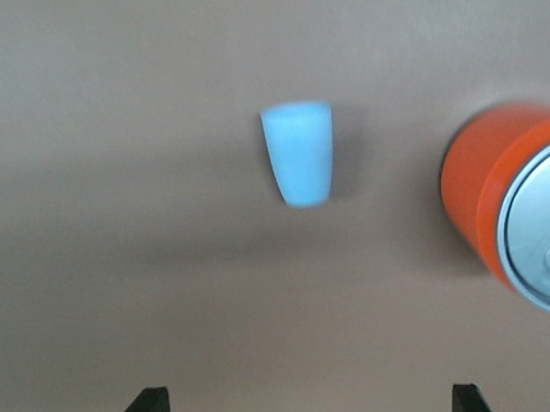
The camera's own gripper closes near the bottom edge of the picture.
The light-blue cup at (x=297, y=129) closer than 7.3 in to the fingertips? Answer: No.
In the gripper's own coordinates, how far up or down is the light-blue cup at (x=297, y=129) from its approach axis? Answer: Up by 4.5 in.
